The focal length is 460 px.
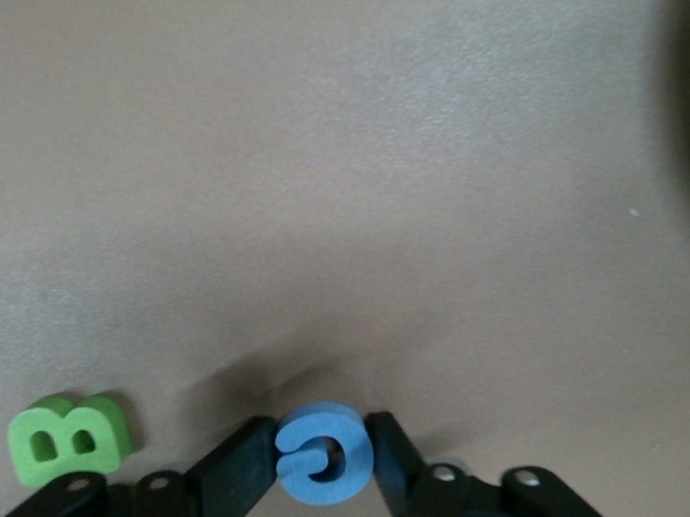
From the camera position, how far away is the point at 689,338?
0.15 m

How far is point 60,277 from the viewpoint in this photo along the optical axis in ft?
0.47

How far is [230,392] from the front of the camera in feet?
0.48

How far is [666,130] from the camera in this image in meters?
0.14

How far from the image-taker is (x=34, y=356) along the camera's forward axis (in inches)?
5.68

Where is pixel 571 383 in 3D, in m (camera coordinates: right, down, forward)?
(0.076, 0.042, 0.153)

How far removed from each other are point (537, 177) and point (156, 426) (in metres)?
0.14

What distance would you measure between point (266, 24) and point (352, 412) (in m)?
0.12

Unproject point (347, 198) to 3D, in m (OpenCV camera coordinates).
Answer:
(0.001, -0.018, 0.143)

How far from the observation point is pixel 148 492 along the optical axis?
0.10m

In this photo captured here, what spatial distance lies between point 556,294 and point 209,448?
4.88 inches

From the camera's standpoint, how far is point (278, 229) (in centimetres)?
14.3

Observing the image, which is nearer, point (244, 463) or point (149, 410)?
point (244, 463)

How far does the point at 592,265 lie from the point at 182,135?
0.444 feet

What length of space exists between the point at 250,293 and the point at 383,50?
0.08m

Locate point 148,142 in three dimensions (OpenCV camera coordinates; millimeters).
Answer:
(-58, -34, 138)

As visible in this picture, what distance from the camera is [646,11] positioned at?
13.9cm

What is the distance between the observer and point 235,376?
147mm

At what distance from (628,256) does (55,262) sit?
0.18 metres
